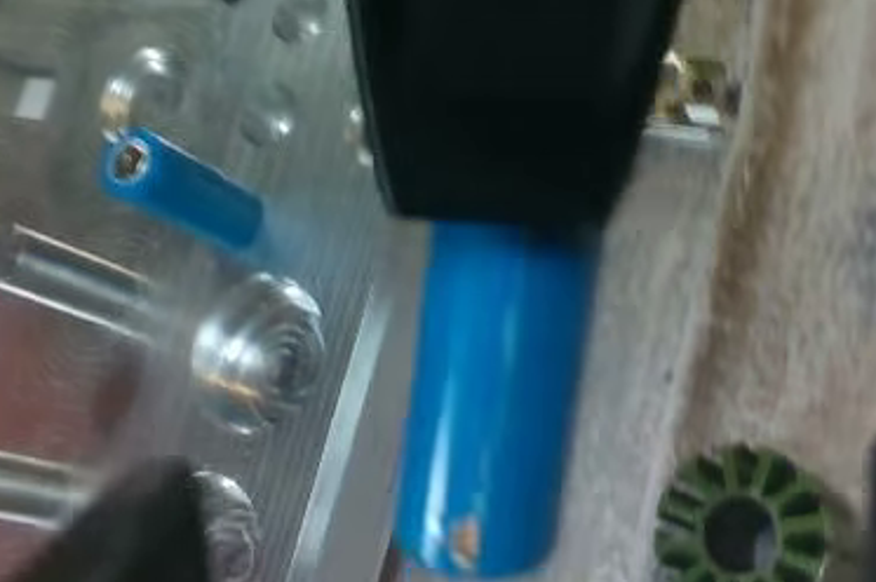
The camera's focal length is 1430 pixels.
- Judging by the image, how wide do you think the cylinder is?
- It measures about 0.6 inches.
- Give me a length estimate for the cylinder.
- It's about 1.4 inches long.
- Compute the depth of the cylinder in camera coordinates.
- Roughly 5.5 inches.
